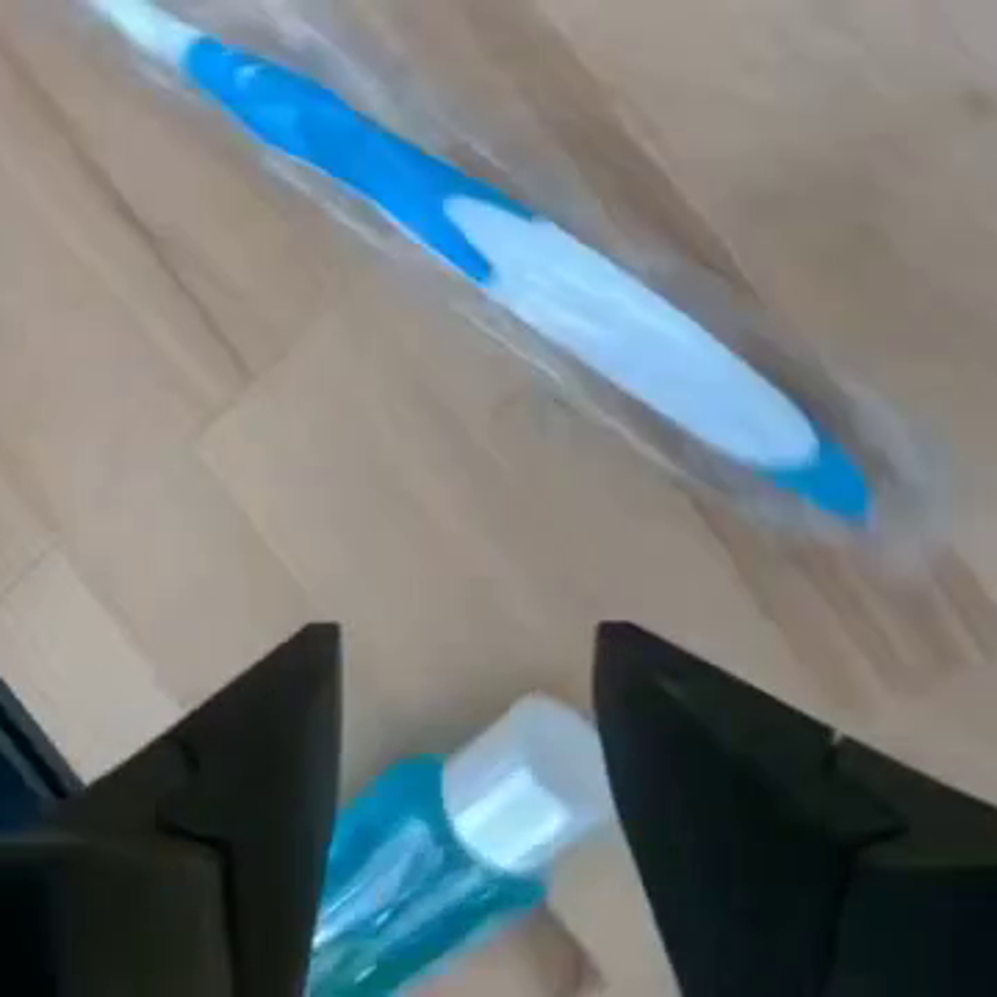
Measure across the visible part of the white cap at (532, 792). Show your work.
Real span ≈ 2.7 cm
Endpoints: (483, 731), (573, 843)
Span in pixels = √((573 - 483)² + (843 - 731)²) = 144 px
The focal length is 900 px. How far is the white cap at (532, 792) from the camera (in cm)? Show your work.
Depth = focal length × real span / span in pixels = 900 × 2.7 / 144 = 16.9 cm
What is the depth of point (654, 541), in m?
0.139
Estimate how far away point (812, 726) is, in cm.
7.5
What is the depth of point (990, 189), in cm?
10.6
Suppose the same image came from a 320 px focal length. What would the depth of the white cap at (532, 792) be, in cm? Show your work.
Depth = focal length × real span / span in pixels = 320 × 2.7 / 144 = 6.0 cm
